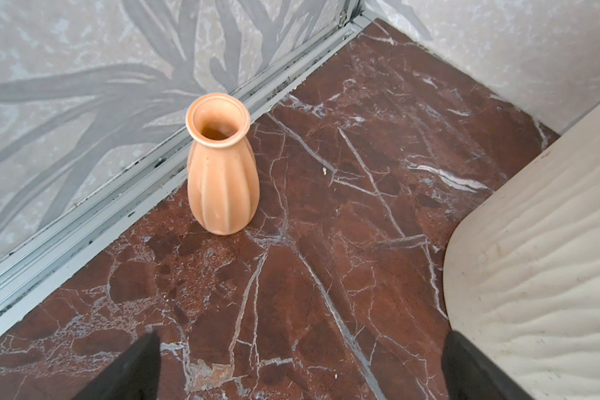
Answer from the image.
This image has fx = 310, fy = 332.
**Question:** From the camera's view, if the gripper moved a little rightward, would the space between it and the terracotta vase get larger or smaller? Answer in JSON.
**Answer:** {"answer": "larger"}

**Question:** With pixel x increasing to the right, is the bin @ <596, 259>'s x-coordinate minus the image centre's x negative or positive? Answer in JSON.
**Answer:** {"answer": "positive"}

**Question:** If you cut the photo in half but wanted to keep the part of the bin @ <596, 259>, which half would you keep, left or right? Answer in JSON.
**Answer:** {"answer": "right"}

